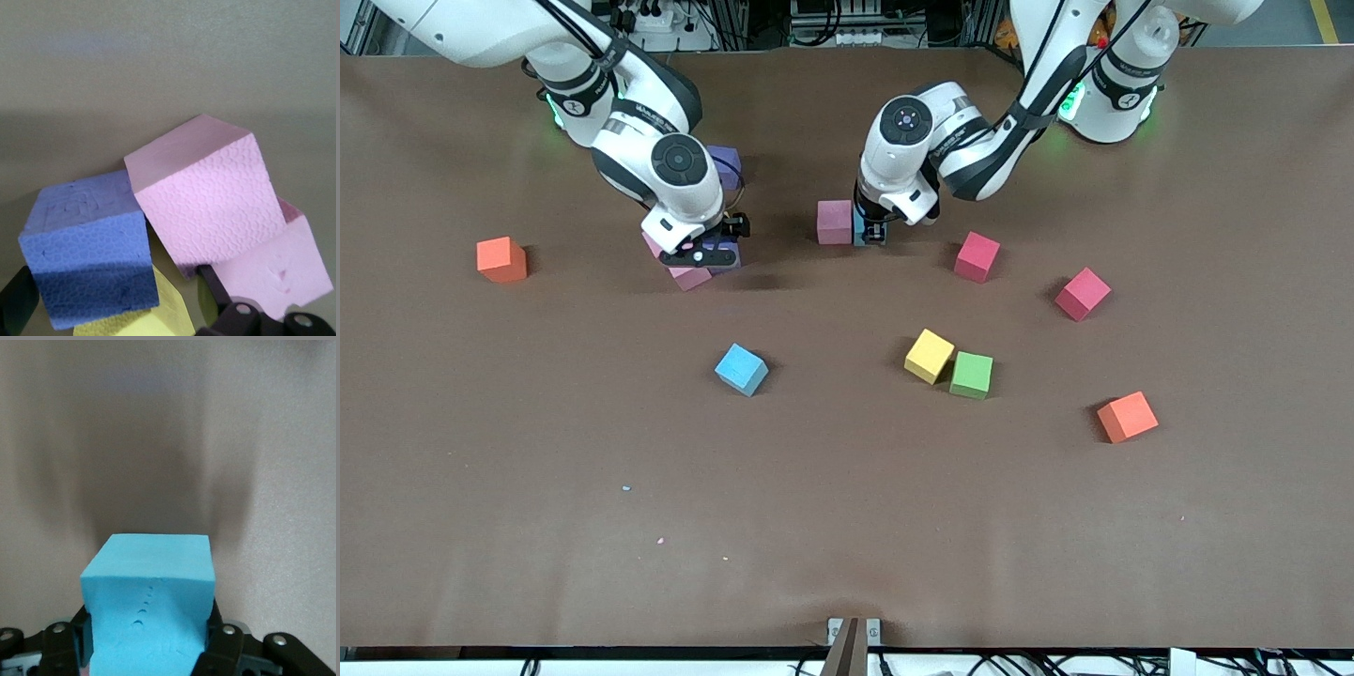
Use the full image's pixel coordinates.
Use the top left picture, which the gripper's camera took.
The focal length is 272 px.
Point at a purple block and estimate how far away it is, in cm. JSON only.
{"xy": [89, 246], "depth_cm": 12.7}
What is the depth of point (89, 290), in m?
0.134
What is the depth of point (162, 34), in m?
0.155
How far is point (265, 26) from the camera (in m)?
0.161
